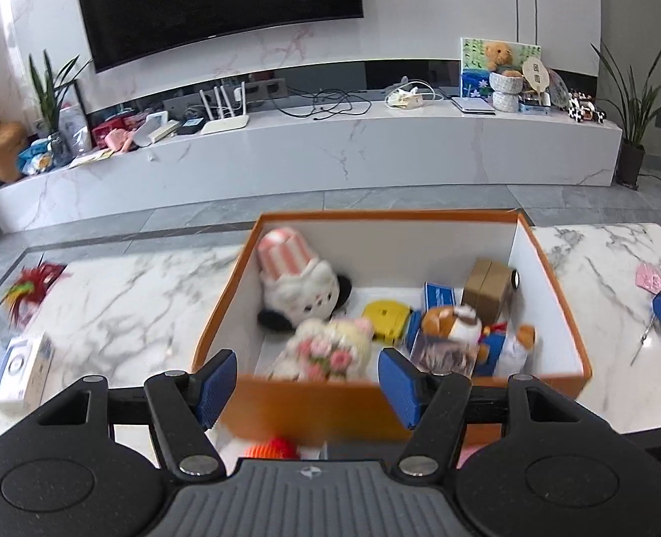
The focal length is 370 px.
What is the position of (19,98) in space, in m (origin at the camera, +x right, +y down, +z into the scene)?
(-1.665, -0.930, 1.339)

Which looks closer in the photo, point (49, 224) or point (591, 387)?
point (591, 387)

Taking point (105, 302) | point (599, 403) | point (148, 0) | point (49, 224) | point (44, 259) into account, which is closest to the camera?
point (599, 403)

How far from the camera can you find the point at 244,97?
4.596ft

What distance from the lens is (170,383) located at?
88 millimetres

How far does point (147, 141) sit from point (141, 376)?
4.311ft

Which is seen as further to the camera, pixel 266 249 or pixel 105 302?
pixel 105 302

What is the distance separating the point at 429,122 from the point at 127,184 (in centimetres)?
128.6

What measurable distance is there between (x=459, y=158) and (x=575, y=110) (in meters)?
0.62

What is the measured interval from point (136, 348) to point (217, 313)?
0.20 m

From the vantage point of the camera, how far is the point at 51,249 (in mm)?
1423

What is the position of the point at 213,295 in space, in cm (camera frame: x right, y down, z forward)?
(-15.2, 3.5, 47.1)

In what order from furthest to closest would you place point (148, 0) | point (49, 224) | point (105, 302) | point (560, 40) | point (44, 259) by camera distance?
point (49, 224) > point (44, 259) > point (560, 40) > point (148, 0) > point (105, 302)

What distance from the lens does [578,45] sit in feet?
3.94

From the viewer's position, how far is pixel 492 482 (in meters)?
0.05

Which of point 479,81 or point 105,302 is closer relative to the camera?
point 105,302

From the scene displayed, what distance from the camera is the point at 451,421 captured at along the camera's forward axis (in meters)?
0.07

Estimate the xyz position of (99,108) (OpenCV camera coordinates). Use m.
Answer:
(-1.120, -0.791, 1.458)

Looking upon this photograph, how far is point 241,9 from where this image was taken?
1136 millimetres

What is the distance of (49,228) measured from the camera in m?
1.58

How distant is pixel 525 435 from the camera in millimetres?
63

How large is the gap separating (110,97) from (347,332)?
1.76 metres

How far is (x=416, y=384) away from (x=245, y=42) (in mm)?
1582
